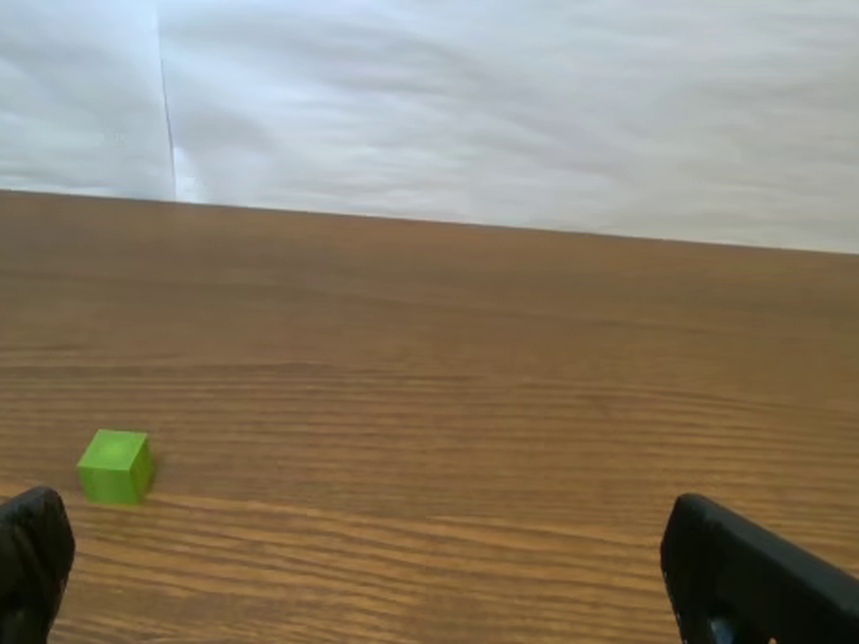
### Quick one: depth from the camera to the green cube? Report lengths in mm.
305 mm

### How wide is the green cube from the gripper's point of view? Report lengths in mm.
35 mm

